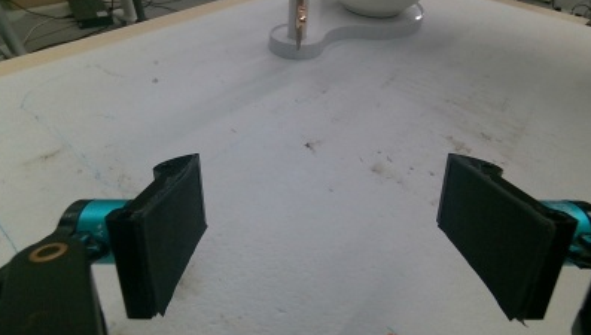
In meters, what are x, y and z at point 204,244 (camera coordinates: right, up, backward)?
(-0.049, -0.042, -0.173)

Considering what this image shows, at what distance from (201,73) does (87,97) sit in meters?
0.096

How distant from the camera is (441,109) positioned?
28.5 cm

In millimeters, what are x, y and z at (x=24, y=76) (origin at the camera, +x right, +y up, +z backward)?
(-234, 79, -276)

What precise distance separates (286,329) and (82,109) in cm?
22.5

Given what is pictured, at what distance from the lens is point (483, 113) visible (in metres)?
0.285

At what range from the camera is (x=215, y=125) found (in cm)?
24.5

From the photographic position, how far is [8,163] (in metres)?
0.204

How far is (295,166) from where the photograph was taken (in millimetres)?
221

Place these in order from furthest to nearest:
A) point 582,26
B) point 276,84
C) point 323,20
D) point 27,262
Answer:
point 582,26 > point 323,20 > point 276,84 > point 27,262

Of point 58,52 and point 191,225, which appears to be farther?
point 58,52

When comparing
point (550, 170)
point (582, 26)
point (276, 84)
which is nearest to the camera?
point (550, 170)

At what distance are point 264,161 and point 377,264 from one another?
0.325ft

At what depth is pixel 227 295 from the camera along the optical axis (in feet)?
0.506

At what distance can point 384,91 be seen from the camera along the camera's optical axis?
300mm

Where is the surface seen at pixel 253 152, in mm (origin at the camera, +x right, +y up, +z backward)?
(-29, 10, -228)

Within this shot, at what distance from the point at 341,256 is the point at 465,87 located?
9.41 inches

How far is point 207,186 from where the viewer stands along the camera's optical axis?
202 millimetres

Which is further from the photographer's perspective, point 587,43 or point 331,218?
point 587,43

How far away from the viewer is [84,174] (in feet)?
0.660

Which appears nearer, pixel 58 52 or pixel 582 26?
pixel 58 52

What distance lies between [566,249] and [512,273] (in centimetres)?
1.3

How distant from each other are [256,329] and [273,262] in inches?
1.34
